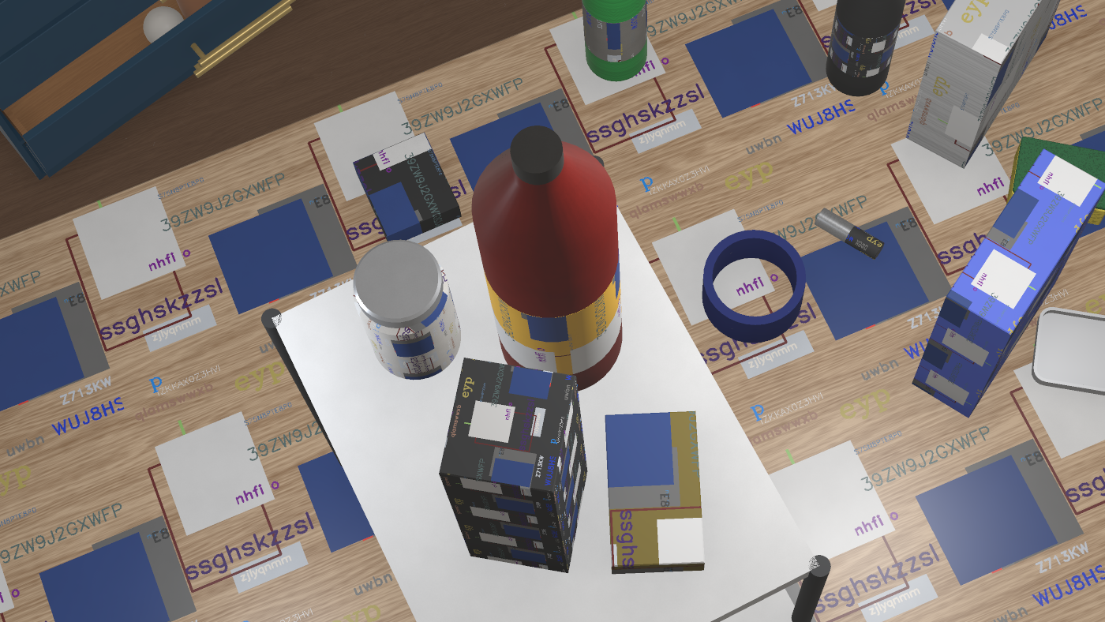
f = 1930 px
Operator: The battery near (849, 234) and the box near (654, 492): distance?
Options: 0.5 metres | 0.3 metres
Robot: 0.5 metres
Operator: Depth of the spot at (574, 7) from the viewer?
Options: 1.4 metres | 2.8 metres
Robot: 2.8 metres
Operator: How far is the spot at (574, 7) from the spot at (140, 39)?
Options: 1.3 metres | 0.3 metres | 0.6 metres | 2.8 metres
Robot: 0.6 metres
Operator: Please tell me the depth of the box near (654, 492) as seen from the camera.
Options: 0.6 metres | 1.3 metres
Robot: 1.3 metres
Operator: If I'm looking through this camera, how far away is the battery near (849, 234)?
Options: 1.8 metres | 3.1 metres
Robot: 1.8 metres
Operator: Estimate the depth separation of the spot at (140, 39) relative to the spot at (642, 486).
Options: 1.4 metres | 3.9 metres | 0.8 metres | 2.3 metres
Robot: 1.4 metres
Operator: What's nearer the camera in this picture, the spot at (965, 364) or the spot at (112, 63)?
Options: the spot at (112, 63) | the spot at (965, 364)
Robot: the spot at (965, 364)
